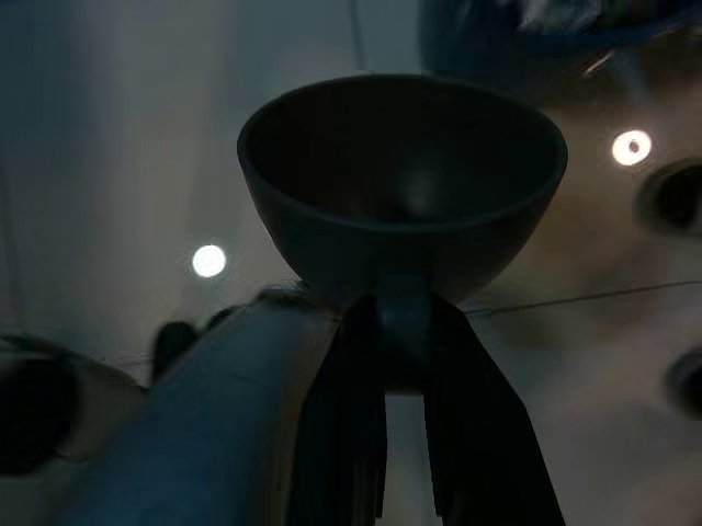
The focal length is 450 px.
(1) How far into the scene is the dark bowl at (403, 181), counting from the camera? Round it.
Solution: around 19 centimeters
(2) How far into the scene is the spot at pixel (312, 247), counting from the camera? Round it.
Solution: around 11 centimeters
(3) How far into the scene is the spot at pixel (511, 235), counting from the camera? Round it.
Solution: around 11 centimeters
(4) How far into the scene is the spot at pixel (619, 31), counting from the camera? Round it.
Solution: around 35 centimeters
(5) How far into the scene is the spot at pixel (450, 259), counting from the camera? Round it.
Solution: around 10 centimeters
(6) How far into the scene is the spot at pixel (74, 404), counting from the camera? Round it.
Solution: around 34 centimeters
